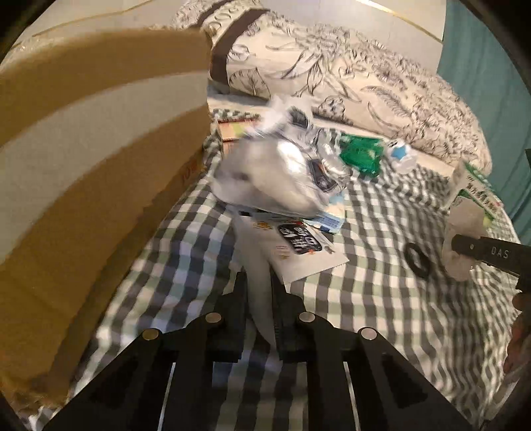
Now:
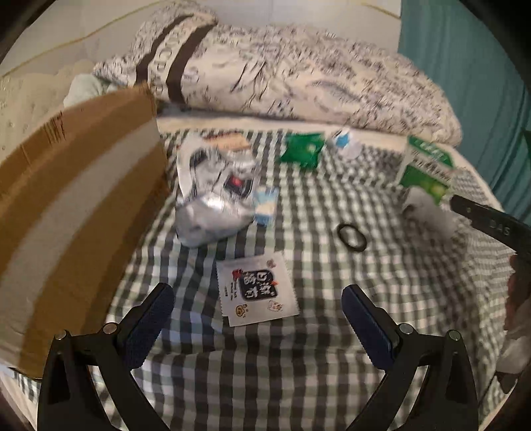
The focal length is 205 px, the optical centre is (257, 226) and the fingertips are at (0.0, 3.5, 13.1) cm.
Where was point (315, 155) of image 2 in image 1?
[375, 161]
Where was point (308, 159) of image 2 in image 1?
[368, 164]
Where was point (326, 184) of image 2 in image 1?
[386, 195]
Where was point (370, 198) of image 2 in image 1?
[427, 219]
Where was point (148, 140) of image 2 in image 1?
[195, 93]
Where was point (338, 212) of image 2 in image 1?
[401, 229]
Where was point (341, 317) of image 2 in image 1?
[409, 354]
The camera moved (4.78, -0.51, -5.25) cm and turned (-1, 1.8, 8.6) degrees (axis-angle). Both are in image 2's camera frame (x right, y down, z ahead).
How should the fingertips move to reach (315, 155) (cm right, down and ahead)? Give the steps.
In image 1: (375, 161)
Lens distortion: too large to triangulate
Estimated depth: about 28.3 cm
Right of the camera: about 8.6 cm
Down from the camera: about -10.7 cm
Offset = (right, down, depth) - fingertips = (8.6, -10.7, 28.3) - (0.0, 3.5, 13.1) = (8.6, -14.2, 15.2) cm
Between the fingers? no
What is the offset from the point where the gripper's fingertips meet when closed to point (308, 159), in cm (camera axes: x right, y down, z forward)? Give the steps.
In image 1: (368, 164)
Lens distortion: too large to triangulate
Estimated depth: about 28.2 cm
Right of the camera: about 7.5 cm
Down from the camera: about -9.9 cm
Offset = (right, down, depth) - fingertips = (7.5, -9.9, 28.2) - (0.0, 3.5, 13.1) = (7.5, -13.4, 15.1) cm
Between the fingers? no
